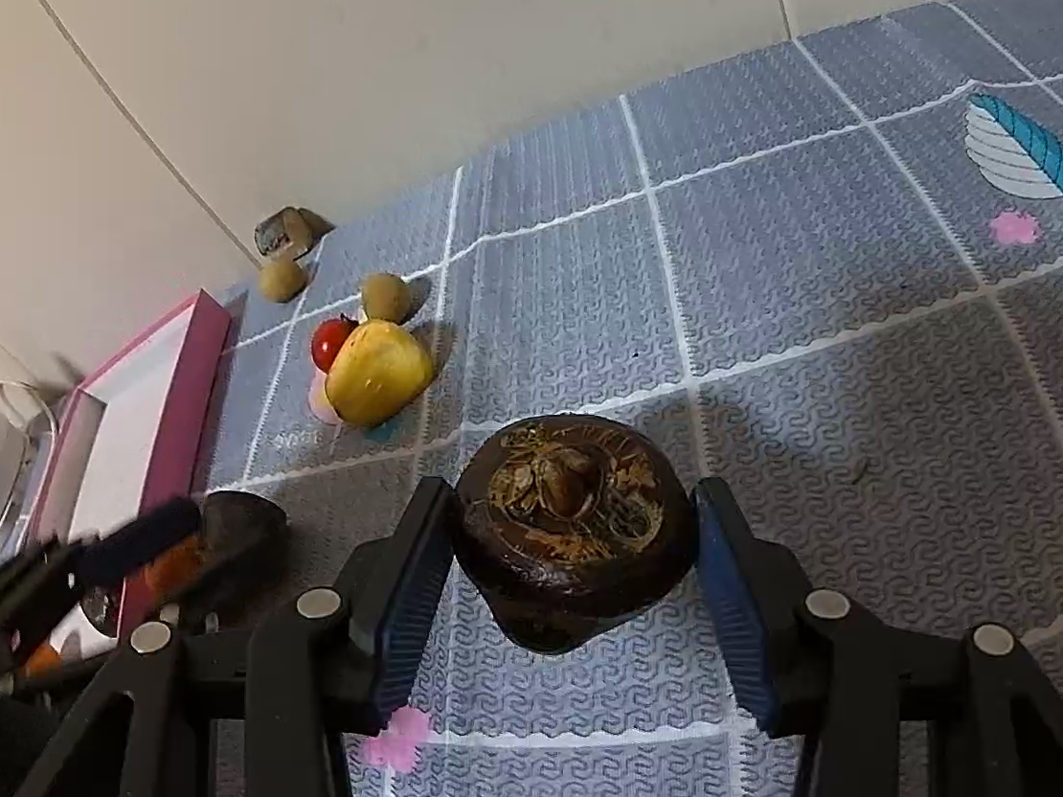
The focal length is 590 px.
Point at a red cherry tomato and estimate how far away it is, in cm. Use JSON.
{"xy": [330, 335], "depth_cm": 24.8}
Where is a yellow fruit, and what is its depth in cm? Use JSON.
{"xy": [383, 366], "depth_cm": 22.5}
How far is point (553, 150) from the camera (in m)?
0.308
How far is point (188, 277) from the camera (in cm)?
39.4
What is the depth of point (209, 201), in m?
0.349
